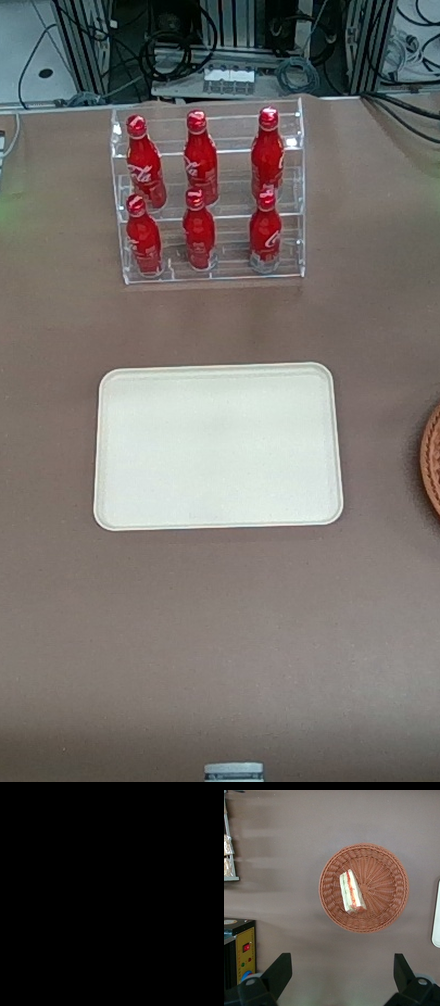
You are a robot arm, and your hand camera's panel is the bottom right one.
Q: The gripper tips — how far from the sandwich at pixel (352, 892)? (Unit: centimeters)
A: I'd put it at 37.0 cm.
